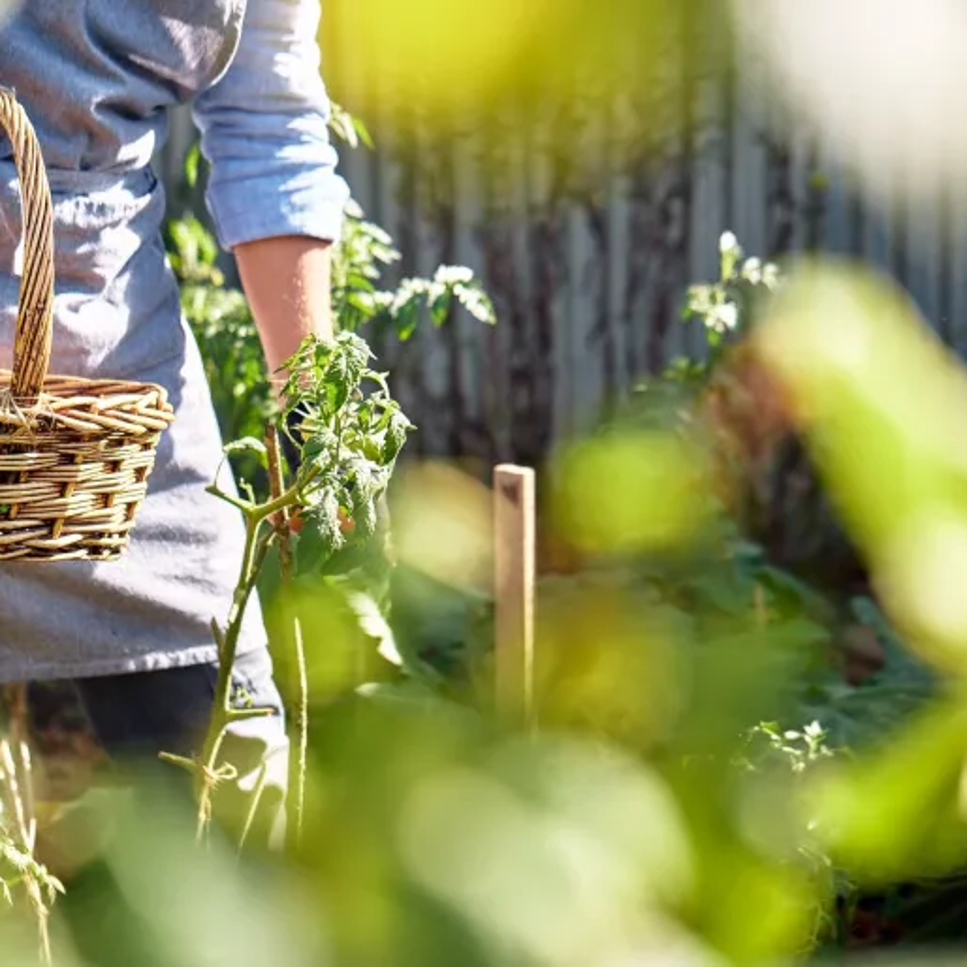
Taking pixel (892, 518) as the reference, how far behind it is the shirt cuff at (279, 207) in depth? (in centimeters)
183 centimetres
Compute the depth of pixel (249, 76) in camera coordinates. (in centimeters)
298 centimetres
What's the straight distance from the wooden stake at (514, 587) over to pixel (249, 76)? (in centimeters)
71 centimetres
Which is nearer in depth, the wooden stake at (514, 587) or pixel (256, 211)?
the wooden stake at (514, 587)
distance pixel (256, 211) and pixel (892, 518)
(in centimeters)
189 centimetres
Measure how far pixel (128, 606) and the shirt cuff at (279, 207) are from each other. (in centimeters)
44 centimetres
